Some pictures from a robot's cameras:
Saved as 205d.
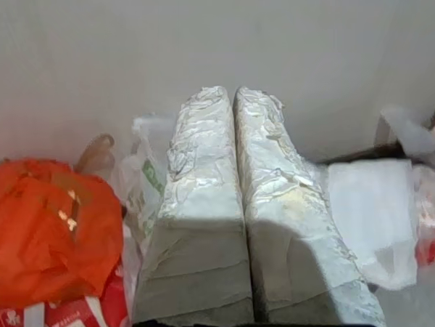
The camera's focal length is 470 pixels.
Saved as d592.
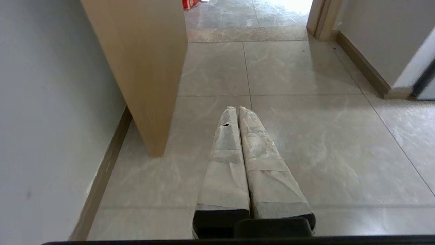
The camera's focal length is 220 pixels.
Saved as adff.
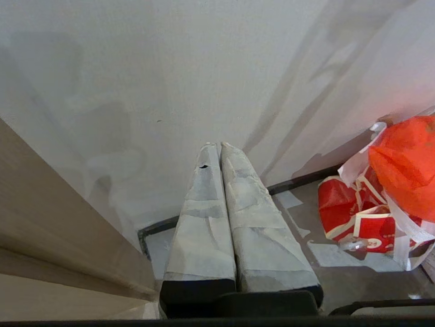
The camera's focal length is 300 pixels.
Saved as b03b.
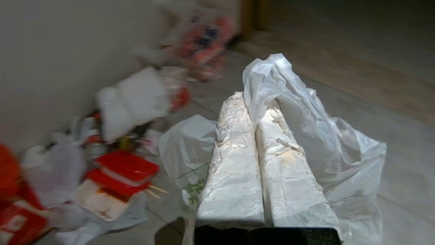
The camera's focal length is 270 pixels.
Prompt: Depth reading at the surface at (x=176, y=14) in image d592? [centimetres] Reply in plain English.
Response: Somewhere near 125.1 cm.

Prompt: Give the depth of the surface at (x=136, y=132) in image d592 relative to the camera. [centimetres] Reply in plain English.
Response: Its depth is about 102.0 cm.

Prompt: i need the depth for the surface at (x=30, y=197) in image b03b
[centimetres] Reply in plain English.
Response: It's about 70.5 cm away.

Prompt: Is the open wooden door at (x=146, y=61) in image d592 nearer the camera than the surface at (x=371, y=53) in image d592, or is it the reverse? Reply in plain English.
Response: The open wooden door at (x=146, y=61) in image d592 is in front.

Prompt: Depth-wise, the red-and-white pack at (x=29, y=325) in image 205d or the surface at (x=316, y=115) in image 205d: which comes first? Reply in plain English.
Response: Looks like the red-and-white pack at (x=29, y=325) in image 205d.

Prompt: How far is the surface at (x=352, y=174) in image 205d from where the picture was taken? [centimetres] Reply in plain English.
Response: Estimated at 79.5 cm.

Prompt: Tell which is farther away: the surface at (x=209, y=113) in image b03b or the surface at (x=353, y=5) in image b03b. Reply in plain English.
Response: The surface at (x=353, y=5) in image b03b sits farther back.

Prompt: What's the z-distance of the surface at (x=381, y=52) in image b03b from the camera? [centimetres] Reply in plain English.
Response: 118.5 cm, roughly.

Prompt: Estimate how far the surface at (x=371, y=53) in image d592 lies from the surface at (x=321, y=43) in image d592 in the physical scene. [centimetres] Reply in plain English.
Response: Roughly 39.4 cm in a straight line.

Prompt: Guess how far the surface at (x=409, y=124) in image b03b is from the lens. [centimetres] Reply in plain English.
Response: 91.8 cm, roughly.

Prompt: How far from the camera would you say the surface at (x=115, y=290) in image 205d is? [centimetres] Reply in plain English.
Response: 66.7 cm, roughly.

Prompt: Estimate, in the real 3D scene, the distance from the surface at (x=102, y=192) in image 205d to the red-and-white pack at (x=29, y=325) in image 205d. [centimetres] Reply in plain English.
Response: 18.9 cm or so.

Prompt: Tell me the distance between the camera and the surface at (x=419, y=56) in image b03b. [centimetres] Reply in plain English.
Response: Its depth is about 115.8 cm.

